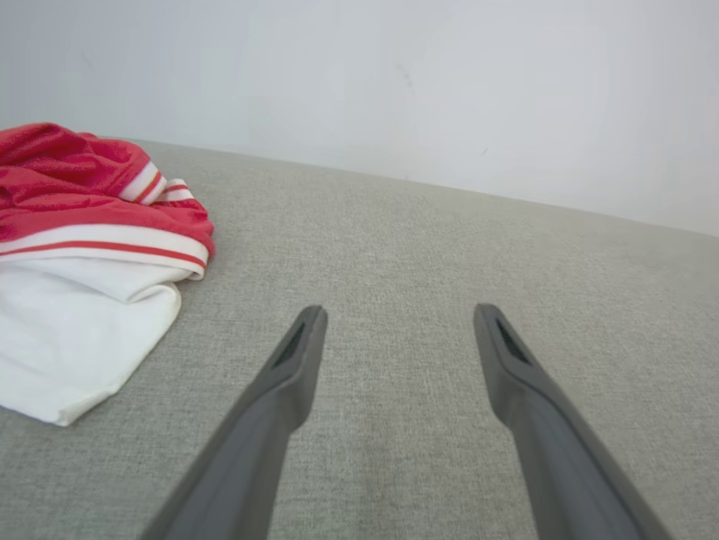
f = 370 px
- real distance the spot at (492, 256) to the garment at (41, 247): 272 millimeters
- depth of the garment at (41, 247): 184 millimeters
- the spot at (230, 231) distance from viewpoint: 251 millimeters
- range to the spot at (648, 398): 196 millimeters
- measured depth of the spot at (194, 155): 357 millimeters
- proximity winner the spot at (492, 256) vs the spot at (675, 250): the spot at (492, 256)
